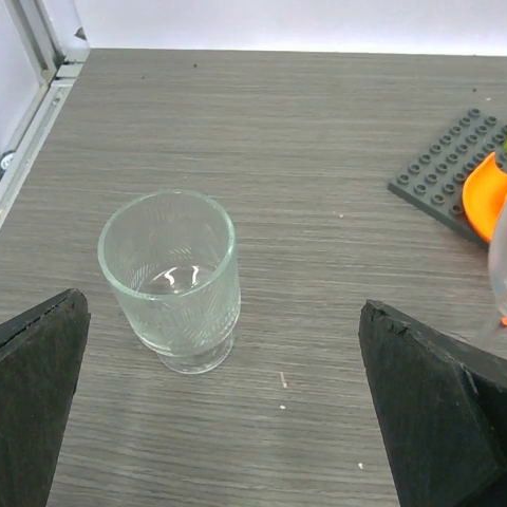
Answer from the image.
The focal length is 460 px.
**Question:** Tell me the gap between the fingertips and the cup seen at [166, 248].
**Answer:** Around 125 mm.

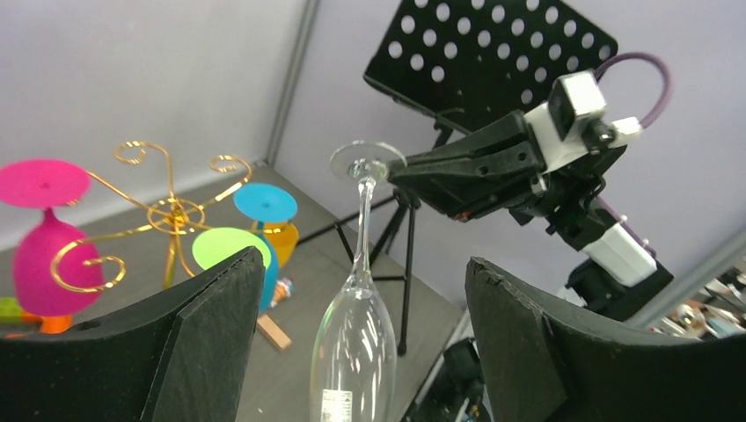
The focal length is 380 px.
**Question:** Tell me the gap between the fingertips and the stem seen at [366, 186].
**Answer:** Around 174 mm.

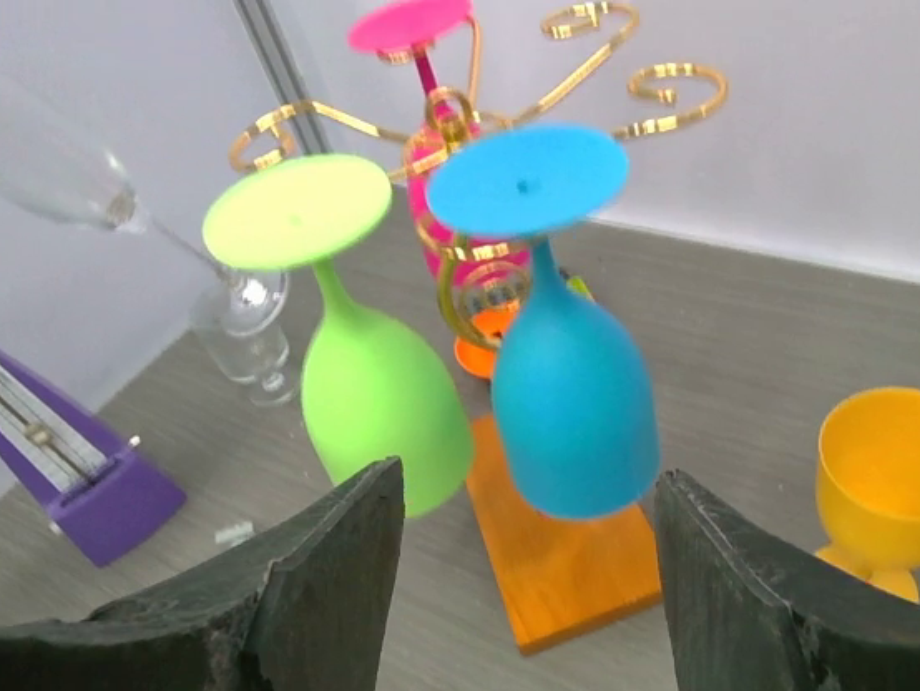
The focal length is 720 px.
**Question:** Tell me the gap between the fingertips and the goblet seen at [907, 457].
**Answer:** Around 341 mm.

